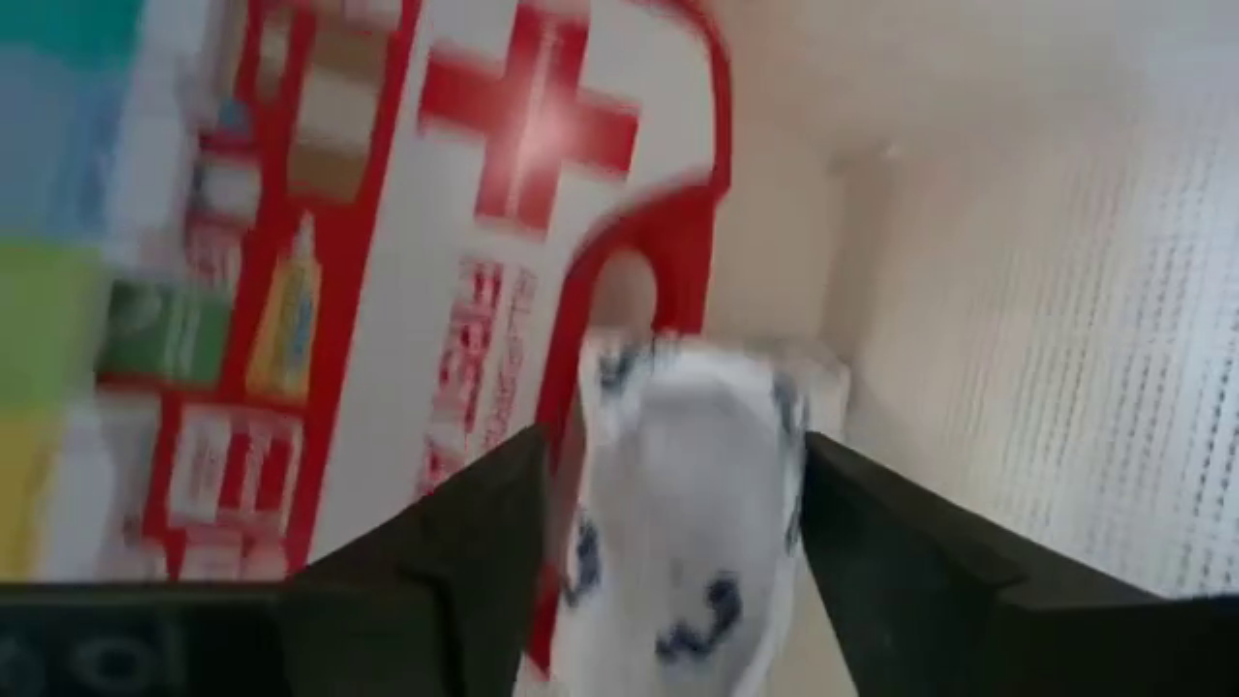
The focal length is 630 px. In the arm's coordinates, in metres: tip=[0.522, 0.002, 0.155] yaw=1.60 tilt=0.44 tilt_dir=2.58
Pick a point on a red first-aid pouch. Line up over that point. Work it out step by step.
Red first-aid pouch: pixel (543, 134)
Where the gripper would land: (657, 451)
Error right in the picture ≈ -0.017 m
Error up in the picture ≈ 0.075 m
Picture right, in the arm's axes = (cos(yaw), sin(yaw)) = (cos(1.60), sin(1.60)) = (-0.029, 1.000)
Picture up, in the arm's axes = (-sin(yaw), cos(yaw)) = (-1.000, -0.029)
Move = error right × picture right + error up × picture up = -0.017 × (-0.029, 1.000) + 0.075 × (-1.000, -0.029) = (-0.075, -0.019) m
Goal = tip + move = (0.522, 0.002) + (-0.075, -0.019) = (0.447, -0.017) m
Distance to move = √((-0.075)² + (-0.019)²) = 0.077 m
Already lined up (within 0.02 m)? 0.077 ≥ 0.02, so no
